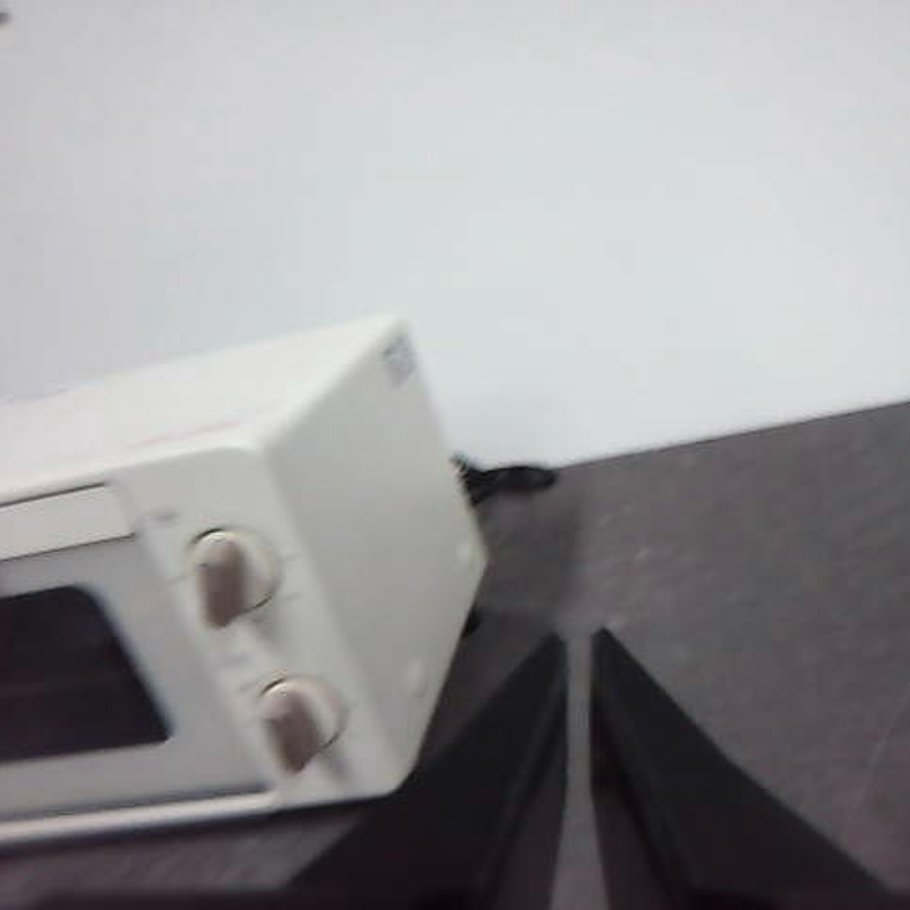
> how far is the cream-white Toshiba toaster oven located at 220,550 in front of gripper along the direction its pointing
19.3 cm
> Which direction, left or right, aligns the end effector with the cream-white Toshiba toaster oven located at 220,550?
left
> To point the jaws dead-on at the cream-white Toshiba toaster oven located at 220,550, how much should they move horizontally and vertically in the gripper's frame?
left 13.8 cm, then down 8.4 cm
